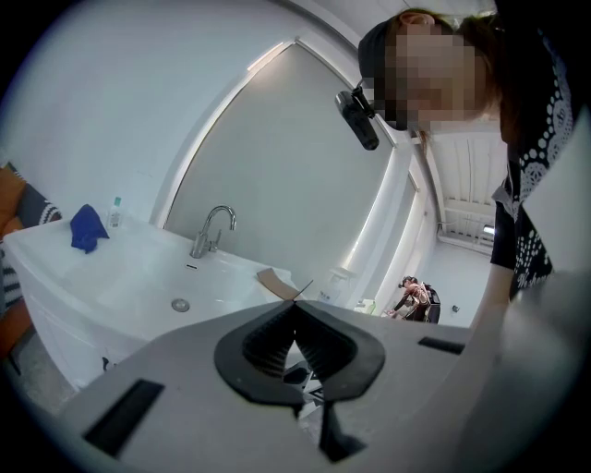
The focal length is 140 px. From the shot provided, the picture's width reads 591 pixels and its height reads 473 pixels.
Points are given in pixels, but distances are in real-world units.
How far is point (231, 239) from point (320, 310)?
839 mm

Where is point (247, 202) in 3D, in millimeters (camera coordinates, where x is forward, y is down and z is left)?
(820, -194, 279)

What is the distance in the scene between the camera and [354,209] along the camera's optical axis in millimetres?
1271

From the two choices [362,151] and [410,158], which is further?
[410,158]

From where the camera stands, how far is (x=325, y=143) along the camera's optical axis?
0.96m

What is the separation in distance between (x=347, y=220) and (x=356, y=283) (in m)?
0.64

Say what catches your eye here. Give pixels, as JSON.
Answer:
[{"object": "blue cloth", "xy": [87, 229]}]

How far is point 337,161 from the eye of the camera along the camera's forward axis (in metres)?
1.05

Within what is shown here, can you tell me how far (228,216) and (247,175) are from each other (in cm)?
27.4

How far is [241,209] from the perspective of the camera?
2.668ft

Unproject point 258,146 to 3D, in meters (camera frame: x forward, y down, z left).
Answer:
(0.762, -0.543, 0.212)

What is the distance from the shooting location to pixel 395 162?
4.457ft

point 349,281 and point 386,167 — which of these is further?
point 386,167

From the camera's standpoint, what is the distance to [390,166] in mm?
1394

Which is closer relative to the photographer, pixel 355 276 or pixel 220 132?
pixel 355 276

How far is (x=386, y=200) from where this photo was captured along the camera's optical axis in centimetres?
134.0

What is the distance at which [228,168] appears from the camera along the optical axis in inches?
28.42

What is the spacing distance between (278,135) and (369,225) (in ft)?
4.04
